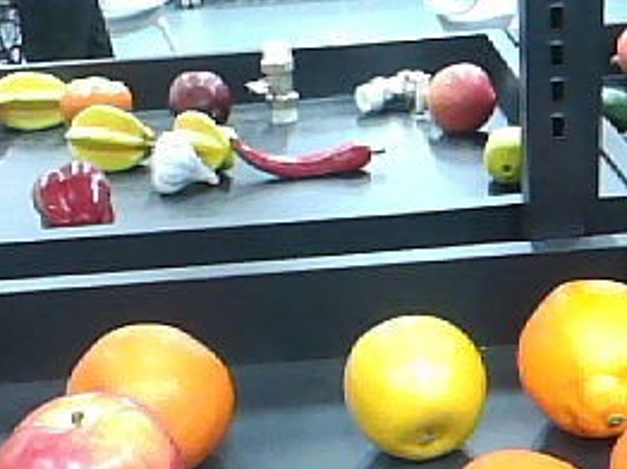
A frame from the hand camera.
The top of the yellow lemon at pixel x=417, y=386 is 3.0 in above the tabletop.
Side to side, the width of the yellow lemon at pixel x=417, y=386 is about 3.2 in.
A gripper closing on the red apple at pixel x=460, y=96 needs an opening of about 3.0 in.
